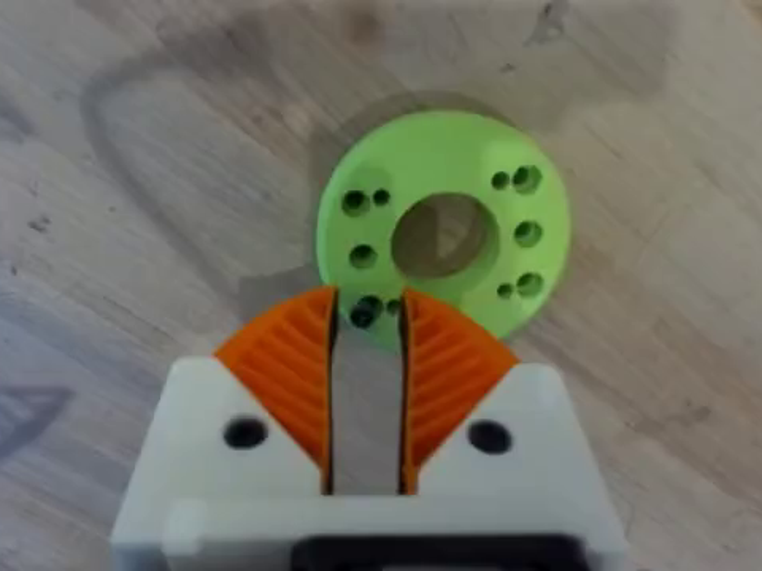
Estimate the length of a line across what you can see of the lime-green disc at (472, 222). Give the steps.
Physical size ≈ 8.6 cm
Edges: (316, 239), (567, 213)
Size in the image = √((567 − 316)² + (239 − 213)²) = 252 px
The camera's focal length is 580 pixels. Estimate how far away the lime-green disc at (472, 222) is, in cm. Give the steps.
Distance = focal length × physical size ÷ size in the image = 580 × 8.6 ÷ 252 = 19.8 cm
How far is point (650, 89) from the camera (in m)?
0.203
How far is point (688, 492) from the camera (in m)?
0.263
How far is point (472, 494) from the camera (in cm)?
11.6
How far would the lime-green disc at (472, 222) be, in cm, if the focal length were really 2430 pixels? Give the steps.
Distance = focal length × physical size ÷ size in the image = 2430 × 8.6 ÷ 252 = 82.9 cm
